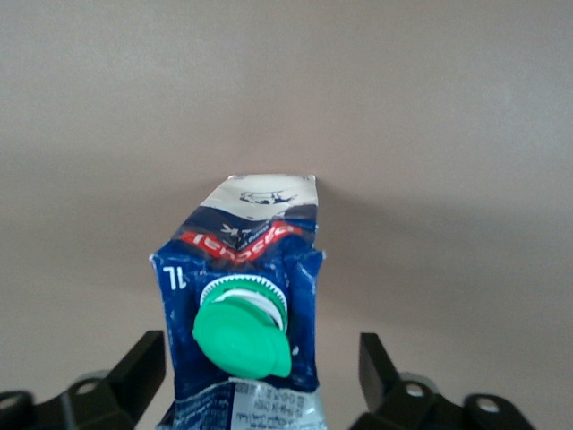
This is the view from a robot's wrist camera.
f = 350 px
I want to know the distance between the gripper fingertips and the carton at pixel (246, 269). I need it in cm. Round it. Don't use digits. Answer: six centimetres
